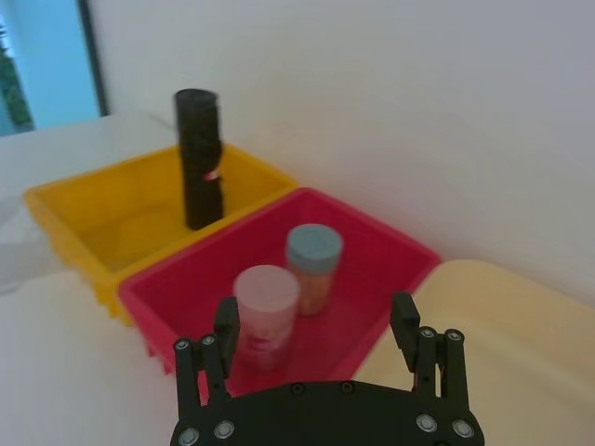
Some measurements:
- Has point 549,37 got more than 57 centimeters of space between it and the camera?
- no
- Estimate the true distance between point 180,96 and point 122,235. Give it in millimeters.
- 182 millimeters
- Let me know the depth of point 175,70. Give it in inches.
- 24.9 inches
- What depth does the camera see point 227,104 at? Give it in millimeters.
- 573 millimeters
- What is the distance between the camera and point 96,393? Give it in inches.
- 11.3 inches
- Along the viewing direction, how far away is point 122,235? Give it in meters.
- 0.435 meters
